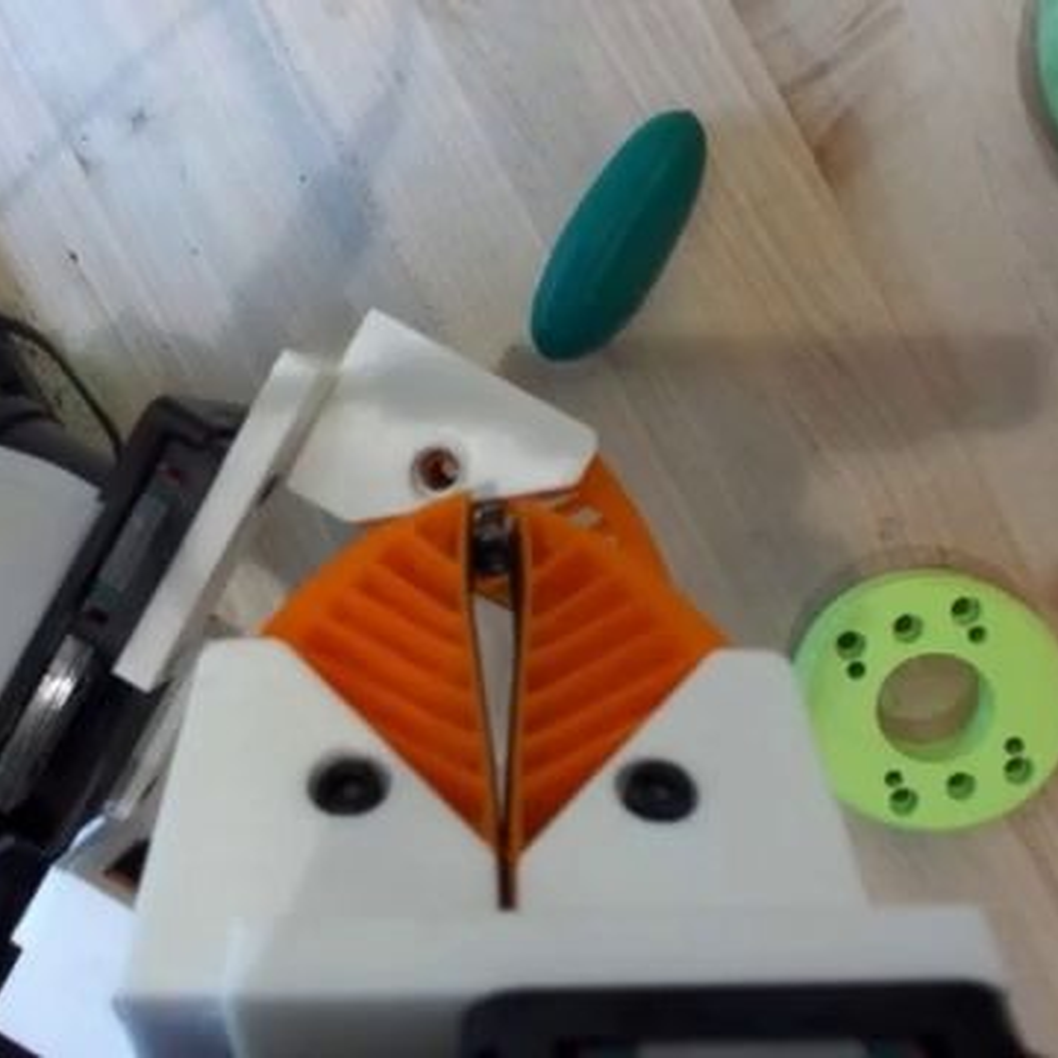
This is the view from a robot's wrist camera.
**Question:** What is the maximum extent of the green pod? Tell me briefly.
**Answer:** around 0.089 meters

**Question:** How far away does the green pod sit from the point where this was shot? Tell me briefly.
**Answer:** 0.340 meters, roughly.

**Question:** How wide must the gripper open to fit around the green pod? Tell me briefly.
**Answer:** That'd be about 0.033 meters.

